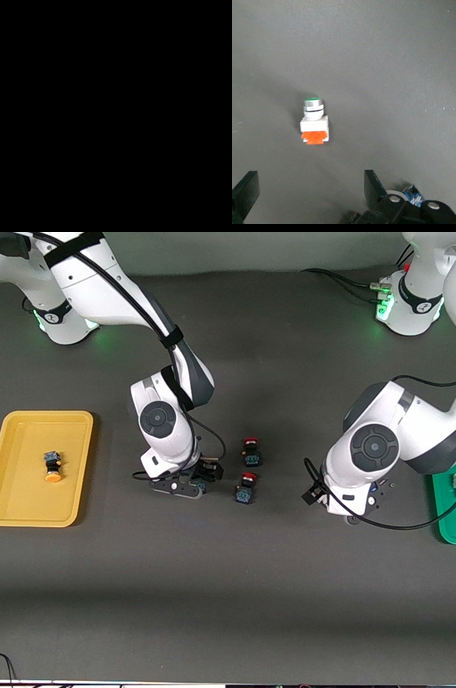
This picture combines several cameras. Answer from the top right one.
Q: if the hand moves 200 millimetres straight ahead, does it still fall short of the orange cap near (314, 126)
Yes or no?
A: no
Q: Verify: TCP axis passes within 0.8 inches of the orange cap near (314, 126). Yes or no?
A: no
